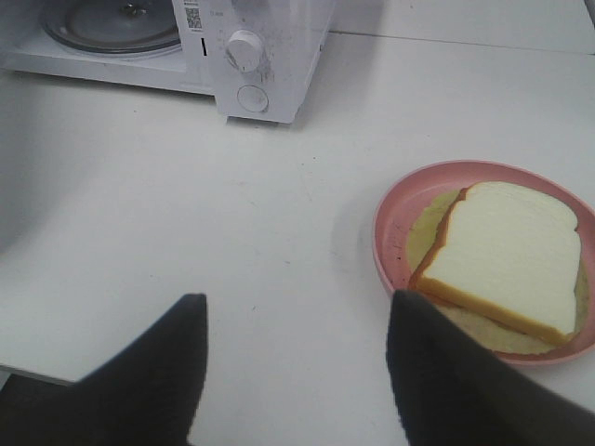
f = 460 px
Straight-line distance, gripper fingertips to the round pink plate at (395, 209)? Roughly is fine. Don't use digits. -> Thirty-five centimetres
How far in the gripper's pointing direction does the sandwich at (507, 255) lie beyond the fingertips? Roughly is fine. Don't use digits. -> Twenty-three centimetres
how far is the sandwich at (507, 255) off the gripper centerline, left or right? Roughly is fine. Don't use digits. -> Right seventeen centimetres
